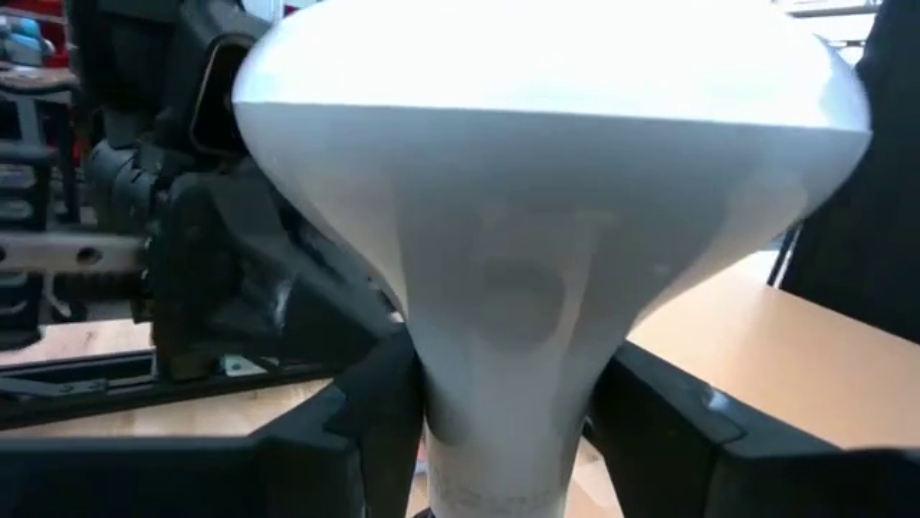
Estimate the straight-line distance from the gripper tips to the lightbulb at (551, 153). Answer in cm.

The distance from the fingertips to the lightbulb at (551, 153) is 6.4 centimetres.

